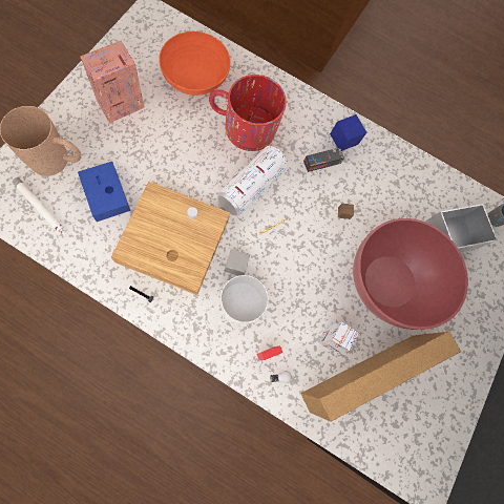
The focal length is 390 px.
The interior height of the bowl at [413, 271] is 7.6 centimeters.
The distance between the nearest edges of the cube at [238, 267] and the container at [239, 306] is 0.8 centimeters.
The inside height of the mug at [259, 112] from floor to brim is 8.2 centimeters.
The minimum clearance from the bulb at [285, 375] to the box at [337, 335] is 6.9 centimeters.
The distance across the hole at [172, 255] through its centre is 1.9 centimeters.
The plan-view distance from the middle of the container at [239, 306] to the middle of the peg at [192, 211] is 16.5 centimeters.
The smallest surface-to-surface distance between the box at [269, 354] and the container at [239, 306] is 4.8 centimeters.
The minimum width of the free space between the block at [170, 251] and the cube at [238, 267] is 2.3 centimeters.
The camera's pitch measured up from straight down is 18°.
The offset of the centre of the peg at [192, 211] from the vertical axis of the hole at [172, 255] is 7.7 centimeters.
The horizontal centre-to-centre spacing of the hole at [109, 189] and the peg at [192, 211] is 14.7 centimeters.
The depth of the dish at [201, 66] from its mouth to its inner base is 3.7 centimeters.
